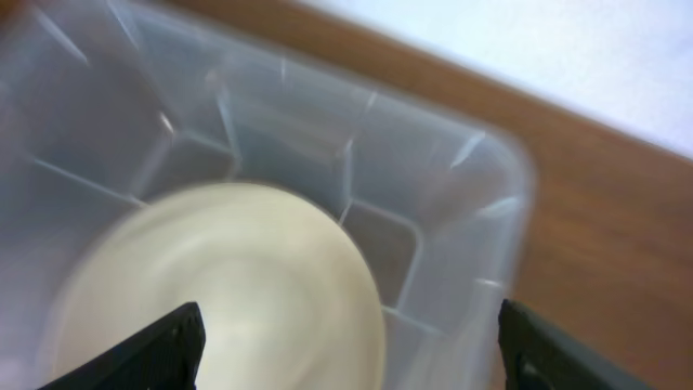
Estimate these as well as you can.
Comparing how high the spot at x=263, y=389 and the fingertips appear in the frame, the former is lower.
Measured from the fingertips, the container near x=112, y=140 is 30.8 centimetres away.
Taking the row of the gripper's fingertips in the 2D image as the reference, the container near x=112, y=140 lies above it.
